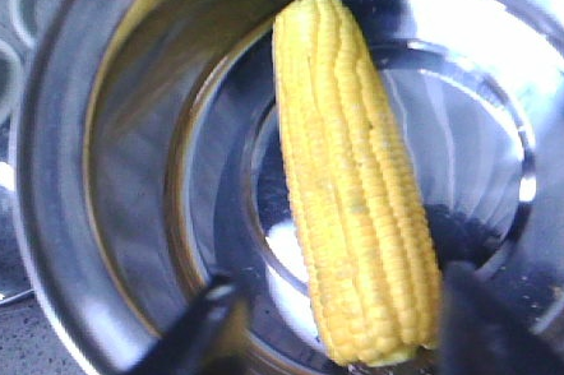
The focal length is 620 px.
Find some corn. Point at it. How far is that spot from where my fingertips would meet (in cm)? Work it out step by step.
Where the fingertips would meet: at (340, 310), depth ≈ 11.7 cm
Corn: at (355, 231), depth ≈ 21.9 cm
Forward = object depth - fingertip depth = 21.9 - 11.7 = 10.2 cm
Right of the fingertips ≈ 0.6 cm
Down from the fingertips ≈ 0.0 cm
Straight-line distance = sqrt(forward^2 + right^2 + down^2) = sqrt(10.2^2 + 0.6^2 + 0.0^2) = 10.2 cm
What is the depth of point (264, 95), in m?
0.306
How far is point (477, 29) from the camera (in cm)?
28.8
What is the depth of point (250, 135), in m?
0.302
